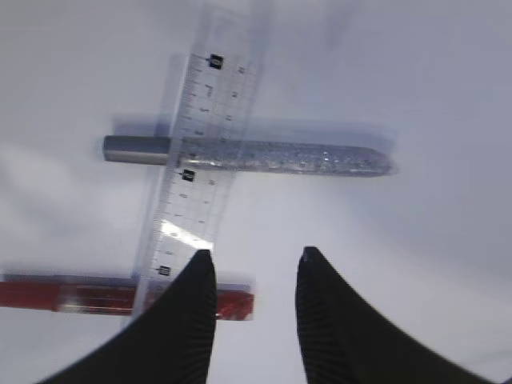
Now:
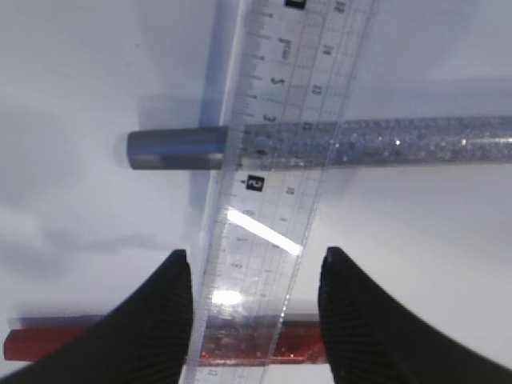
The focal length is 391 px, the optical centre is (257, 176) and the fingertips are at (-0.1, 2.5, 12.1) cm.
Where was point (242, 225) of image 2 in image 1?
[178, 205]
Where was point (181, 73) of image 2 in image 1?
[143, 99]
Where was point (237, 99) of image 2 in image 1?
[178, 119]
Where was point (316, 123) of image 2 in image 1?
[228, 139]
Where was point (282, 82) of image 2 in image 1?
[207, 111]
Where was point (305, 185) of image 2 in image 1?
[221, 179]
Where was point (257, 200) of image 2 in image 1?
[189, 187]
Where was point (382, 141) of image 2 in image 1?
[271, 154]
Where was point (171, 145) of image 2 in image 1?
[134, 144]
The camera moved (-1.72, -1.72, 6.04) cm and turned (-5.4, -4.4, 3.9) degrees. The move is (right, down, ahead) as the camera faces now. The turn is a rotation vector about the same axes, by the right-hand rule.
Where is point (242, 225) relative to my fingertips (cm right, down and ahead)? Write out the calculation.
Match in image 1: (178, 205)
Lens distortion: small
Without the rotation = (178, 205) rotated by (5.4, 4.4, -3.9) degrees = (210, 172)
Disparity in y = 172 - 225 = -53 px
Pixels from centre = 172 - 176 = -4 px
Depth = (focal length * move down - pixels from centre * move ahead) / disparity = (391 * (-1.72) - (-4) * 6.04) / (-53) = (-672.52 - (-24.16)) / (-53) = -648.36 / (-53) = 12.2 cm
Right of the camera = (x - centre x) * depth / focal length = (242 - 257) * 12.2 / 391 = -0.5 cm
Down from the camera = (y - centre y) * depth / focal length = (225 - 176) * 12.2 / 391 = 1.5 cm
Offset = (right, down, depth) - fingertips = (-0.5, 1.5, 12.2) - (-0.1, 2.5, 12.1) = (-0.4, -1.0, 0.1) cm
If I closed now, would that point be between the fingertips? maybe
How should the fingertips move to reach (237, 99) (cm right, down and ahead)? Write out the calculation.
Match in image 1: (178, 119)
Lens distortion: small
Without the rotation = (178, 119) rotated by (5.4, 4.4, -3.9) degrees = (203, 86)
Disparity in x = 203 - 237 = -34 px
Pixels from centre = 203 - 257 = -54 px
Depth = (focal length * move right - pixels from centre * move ahead) / disparity = (391 * (-1.72) - (-54) * 6.04) / (-34) = (-672.52 - (-326.16)) / (-34) = -346.36 / (-34) = 10.2 cm
Right of the camera = (x - centre x) * depth / focal length = (237 - 257) * 10.2 / 391 = -0.5 cm
Down from the camera = (y - centre y) * depth / focal length = (99 - 176) * 10.2 / 391 = -2.0 cm
Offset = (right, down, depth) - fingertips = (-0.5, -2.0, 10.2) - (-0.1, 2.5, 12.1) = (-0.4, -4.5, -1.9) cm
If I closed now, would that point be between the fingertips? no
